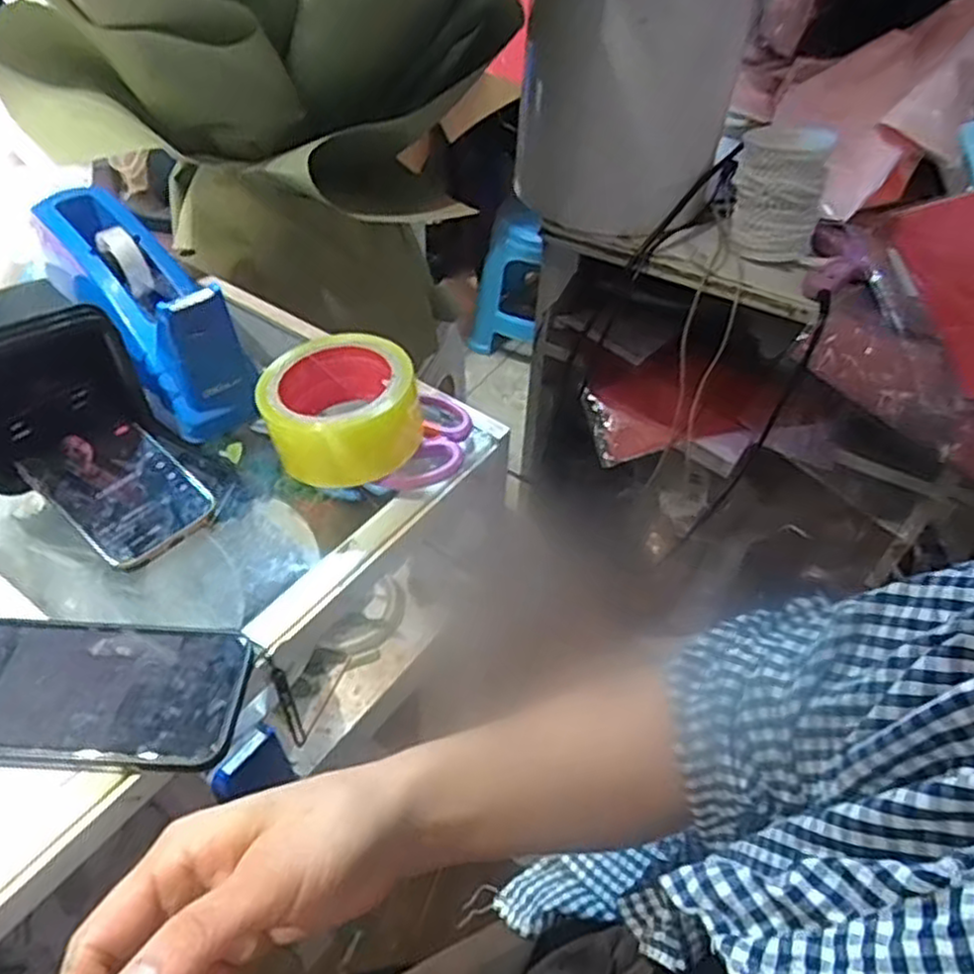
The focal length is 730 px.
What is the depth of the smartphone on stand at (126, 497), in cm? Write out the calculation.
Opposite edges: (33, 410), (174, 546)
True size ~ 12.6 cm
Size in pixels = sqrt((174 - 33)**2 + (546 - 410)**2) = 196 px
Distance = focal length * true size / size in pixels = 730 * 12.6 / 196 = 46.9 cm
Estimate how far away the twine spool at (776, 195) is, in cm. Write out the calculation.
Opposite edges: (790, 126), (761, 264)
True size ~ 15.0 cm
Size in pixels = sqrt((790 - 761)**2 + (264 - 126)**2) = 141 px
Distance = focal length * true size / size in pixels = 730 * 15.0 / 141 = 77.7 cm
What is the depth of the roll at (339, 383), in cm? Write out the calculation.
Opposite edges: (256, 408), (421, 408)
True size ~ 11.2 cm
Size in pixels = 421 - 256 = 165 px
Distance = focal length * true size / size in pixels = 730 * 11.2 / 165 = 49.6 cm
